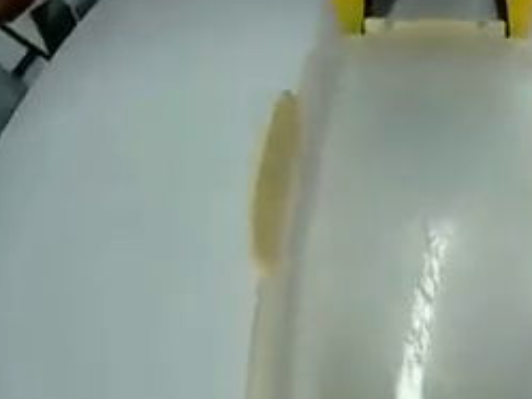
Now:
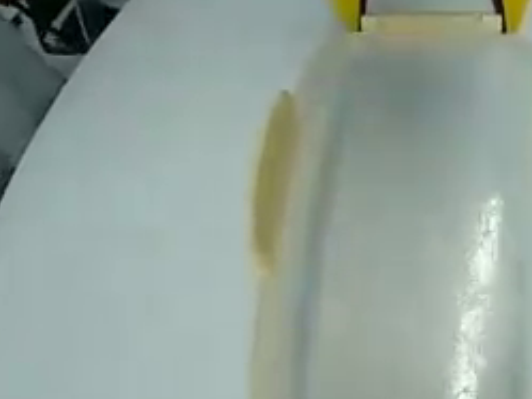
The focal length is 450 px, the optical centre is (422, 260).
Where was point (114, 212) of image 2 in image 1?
[59, 234]
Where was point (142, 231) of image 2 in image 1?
[85, 258]
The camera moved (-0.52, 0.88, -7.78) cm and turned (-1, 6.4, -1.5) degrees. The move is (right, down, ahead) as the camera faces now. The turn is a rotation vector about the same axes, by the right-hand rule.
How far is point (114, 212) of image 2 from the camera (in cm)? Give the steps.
Same point in image 1: (59, 234)
Lens distortion: too large to triangulate
Estimated depth: about 21.6 cm
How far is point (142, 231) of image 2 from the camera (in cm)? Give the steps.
Same point in image 1: (85, 258)
Lens distortion: too large to triangulate
Estimated depth: about 21.4 cm
